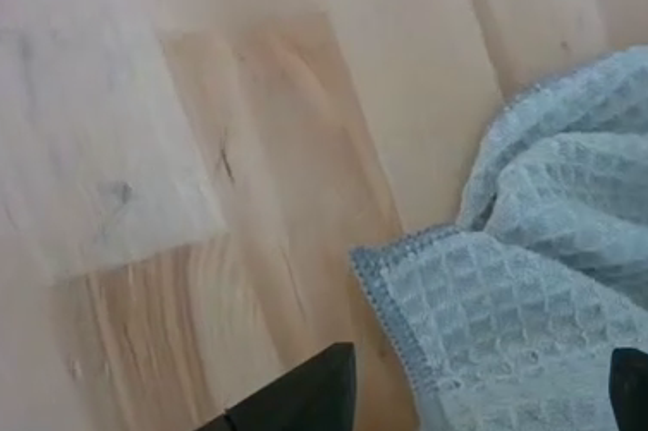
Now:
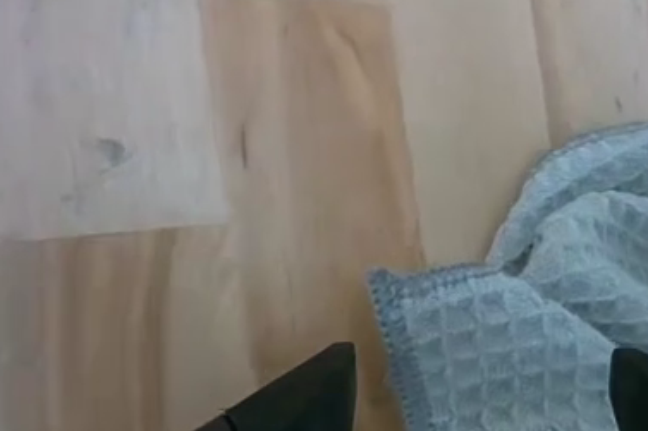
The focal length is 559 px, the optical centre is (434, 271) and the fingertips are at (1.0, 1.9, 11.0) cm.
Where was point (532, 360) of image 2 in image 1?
[503, 300]
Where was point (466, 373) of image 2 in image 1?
[448, 320]
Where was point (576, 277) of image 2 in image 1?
[533, 220]
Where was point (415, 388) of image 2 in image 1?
[407, 340]
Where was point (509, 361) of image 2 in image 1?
[484, 304]
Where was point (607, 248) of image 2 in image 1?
[564, 186]
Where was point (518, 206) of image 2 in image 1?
[477, 165]
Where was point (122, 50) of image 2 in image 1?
[111, 105]
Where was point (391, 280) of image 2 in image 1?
[368, 255]
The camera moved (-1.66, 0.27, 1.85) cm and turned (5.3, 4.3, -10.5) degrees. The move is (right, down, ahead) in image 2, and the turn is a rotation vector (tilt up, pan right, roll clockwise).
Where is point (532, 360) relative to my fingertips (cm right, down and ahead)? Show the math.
Same point in image 1: (503, 300)
Lens distortion: small
Without the rotation = (503, 300) rotated by (-5.3, -4.3, 10.5) degrees = (450, 360)
Disparity in x = 450 − 532 = -82 px
Pixels from centre = 450 − 434 = 16 px
Depth = (focal length × move right − pixels from centre × move ahead) / disparity = (559 × (-1.66) − 16 × 1.85) / (-82) = (-927.94 − 29.6) / (-82) = -957.54 / (-82) = 11.7 cm
Right of the camera = (x − centre x) × depth / focal length = (532 − 434) × 11.7 / 559 = 2.1 cm
Down from the camera = (y − centre y) × depth / focal length = (360 − 271) × 11.7 / 559 = 1.9 cm
From the fingertips = (right, down, depth) − fingertips = (2.1, 1.9, 11.7) − (1.0, 1.9, 11.0) = (1.1, 0.0, 0.7) cm
Would closing now pinch that exact spot? maybe
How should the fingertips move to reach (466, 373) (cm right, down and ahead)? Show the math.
Same point in image 1: (448, 320)
Lens distortion: small
Without the rotation = (448, 320) rotated by (-5.3, -4.3, 10.5) degrees = (392, 370)
Disparity in x = 392 − 466 = -74 px
Pixels from centre = 392 − 434 = -42 px
Depth = (focal length × move right − pixels from centre × move ahead) / disparity = (559 × (-1.66) − (-42) × 1.85) / (-74) = (-927.94 − (-77.7)) / (-74) = -850.24 / (-74) = 11.5 cm
Right of the camera = (x − centre x) × depth / focal length = (466 − 434) × 11.5 / 559 = 0.7 cm
Down from the camera = (y − centre y) × depth / focal length = (373 − 271) × 11.5 / 559 = 2.1 cm
From the fingertips = (right, down, depth) − fingertips = (0.7, 2.1, 11.5) − (1.0, 1.9, 11.0) = (-0.3, 0.2, 0.5) cm
Would closing now pinch that exact spot? yes
